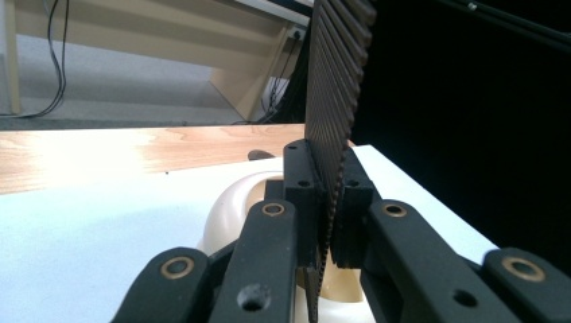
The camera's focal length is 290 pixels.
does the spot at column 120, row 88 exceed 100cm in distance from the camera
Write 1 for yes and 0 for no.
1
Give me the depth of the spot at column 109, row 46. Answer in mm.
Approx. 1236mm
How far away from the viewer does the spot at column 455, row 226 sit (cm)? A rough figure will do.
Approx. 43cm
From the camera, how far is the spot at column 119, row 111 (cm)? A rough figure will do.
Approx. 148cm
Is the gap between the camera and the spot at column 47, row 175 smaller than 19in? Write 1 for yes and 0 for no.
1
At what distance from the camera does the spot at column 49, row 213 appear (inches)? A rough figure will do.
Approx. 8in
